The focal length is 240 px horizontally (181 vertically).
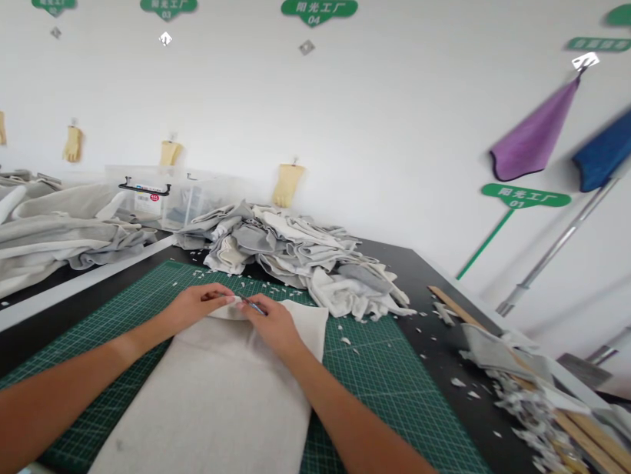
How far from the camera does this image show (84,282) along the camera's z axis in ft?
1.39

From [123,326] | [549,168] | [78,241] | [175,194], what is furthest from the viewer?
[549,168]

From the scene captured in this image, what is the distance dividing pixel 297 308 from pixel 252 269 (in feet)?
0.71

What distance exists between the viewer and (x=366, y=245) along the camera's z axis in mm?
1334

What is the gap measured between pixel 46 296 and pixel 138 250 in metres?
0.25

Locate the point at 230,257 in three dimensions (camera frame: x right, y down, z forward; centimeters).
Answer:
(-24.4, 7.9, 65.7)

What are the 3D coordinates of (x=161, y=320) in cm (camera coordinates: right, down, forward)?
(-23.6, 17.4, 33.3)

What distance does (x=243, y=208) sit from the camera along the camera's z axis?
73.2 centimetres

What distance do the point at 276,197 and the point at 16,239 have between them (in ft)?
3.58

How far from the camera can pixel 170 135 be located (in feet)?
3.84

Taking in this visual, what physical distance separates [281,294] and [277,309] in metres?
0.19

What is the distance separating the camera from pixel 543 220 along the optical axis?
146.2 cm

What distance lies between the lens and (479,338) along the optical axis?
0.66 meters

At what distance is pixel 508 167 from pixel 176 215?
148.6 cm

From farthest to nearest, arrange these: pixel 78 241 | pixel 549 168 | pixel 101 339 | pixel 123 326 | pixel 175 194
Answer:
pixel 549 168
pixel 175 194
pixel 78 241
pixel 123 326
pixel 101 339

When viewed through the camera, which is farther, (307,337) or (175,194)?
(175,194)

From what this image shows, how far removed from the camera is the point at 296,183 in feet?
4.28

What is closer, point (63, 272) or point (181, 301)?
point (181, 301)

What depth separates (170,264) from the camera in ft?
1.92

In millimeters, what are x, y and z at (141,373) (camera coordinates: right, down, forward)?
(-243, 258, 304)

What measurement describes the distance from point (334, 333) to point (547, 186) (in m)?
1.42

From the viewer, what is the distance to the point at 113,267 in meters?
0.50

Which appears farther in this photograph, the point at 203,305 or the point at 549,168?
the point at 549,168
